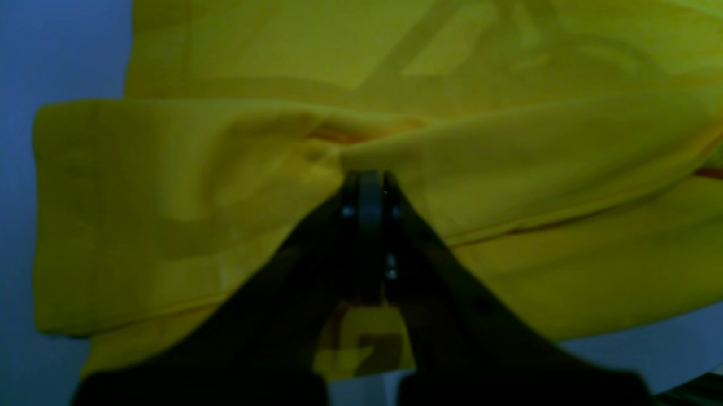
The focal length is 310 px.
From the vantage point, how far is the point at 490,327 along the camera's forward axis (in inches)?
2.27

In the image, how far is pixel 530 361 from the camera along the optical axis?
52 mm

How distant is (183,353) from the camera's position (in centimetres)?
5.3
